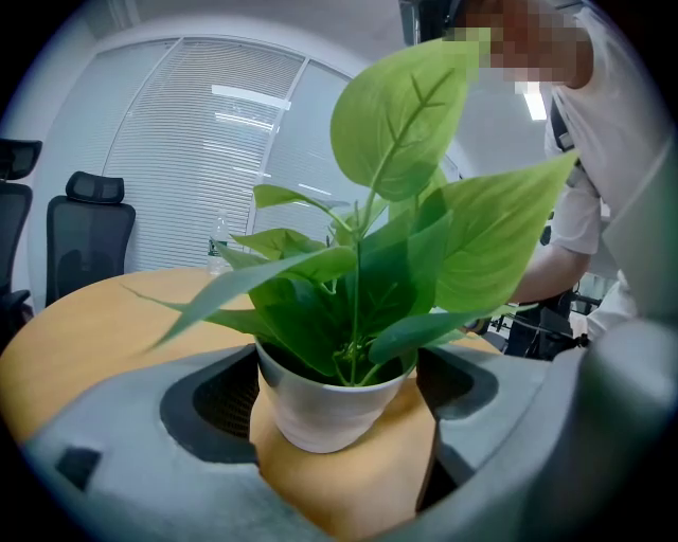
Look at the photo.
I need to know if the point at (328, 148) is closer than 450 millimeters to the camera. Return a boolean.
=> False
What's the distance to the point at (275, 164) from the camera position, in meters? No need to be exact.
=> 0.84 meters.
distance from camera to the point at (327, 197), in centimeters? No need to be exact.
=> 104 centimeters.
